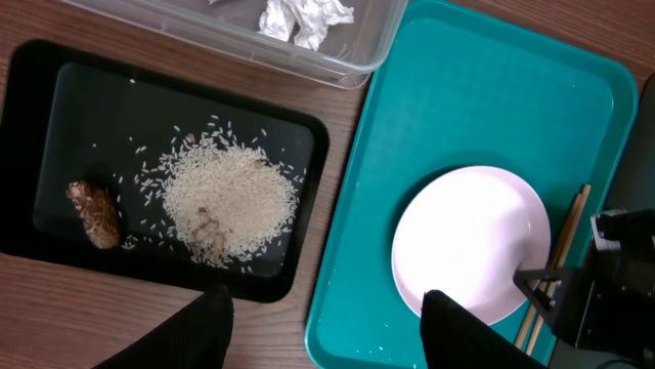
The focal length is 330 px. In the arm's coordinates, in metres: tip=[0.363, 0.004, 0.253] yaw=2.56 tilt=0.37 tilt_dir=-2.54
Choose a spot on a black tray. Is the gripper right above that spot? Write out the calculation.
Black tray: pixel (85, 101)
Spot straight below the gripper: (292, 188)
Offset right in the image: about -0.195 m
Offset up in the image: about 0.084 m
Image right, in the arm's axes = (cos(yaw), sin(yaw)) = (cos(2.56), sin(2.56)) = (-0.836, 0.549)
Image up, in the arm's axes = (-sin(yaw), cos(yaw)) = (-0.549, -0.836)
Move = offset right * image right + offset up * image up = -0.195 * (-0.836, 0.549) + 0.084 * (-0.549, -0.836) = (0.117, -0.177) m
New position = tip + move = (0.363, 0.004) + (0.117, -0.177) = (0.480, -0.173) m
Length of the move = sqrt(0.117^2 + (-0.177)^2) = 0.212 m
Lined up (within 0.02 m)? 0.212 >= 0.02, so no
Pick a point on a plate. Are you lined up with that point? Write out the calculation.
Plate: pixel (474, 227)
Spot straight below the gripper: (292, 188)
Offset right in the image: about 0.207 m
Offset up in the image: about -0.044 m
Image right, in the arm's axes = (cos(yaw), sin(yaw)) = (cos(2.56), sin(2.56)) = (-0.836, 0.549)
Image up, in the arm's axes = (-sin(yaw), cos(yaw)) = (-0.549, -0.836)
Move = offset right * image right + offset up * image up = 0.207 * (-0.836, 0.549) + (-0.044) * (-0.549, -0.836) = (-0.149, 0.150) m
New position = tip + move = (0.363, 0.004) + (-0.149, 0.150) = (0.214, 0.154) m
Length of the move = sqrt((-0.149)^2 + 0.150^2) = 0.211 m
Lined up (within 0.02 m)? 0.211 >= 0.02, so no
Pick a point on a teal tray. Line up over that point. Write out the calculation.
Teal tray: pixel (492, 96)
Spot straight below the gripper: (292, 188)
Offset right in the image: about 0.219 m
Offset up in the image: about 0.102 m
Image right, in the arm's axes = (cos(yaw), sin(yaw)) = (cos(2.56), sin(2.56)) = (-0.836, 0.549)
Image up, in the arm's axes = (-sin(yaw), cos(yaw)) = (-0.549, -0.836)
Move = offset right * image right + offset up * image up = 0.219 * (-0.836, 0.549) + 0.102 * (-0.549, -0.836) = (-0.239, 0.035) m
New position = tip + move = (0.363, 0.004) + (-0.239, 0.035) = (0.124, 0.039) m
Length of the move = sqrt((-0.239)^2 + 0.035^2) = 0.242 m
Lined up before the move (within 0.02 m)? 0.242 >= 0.02, so no
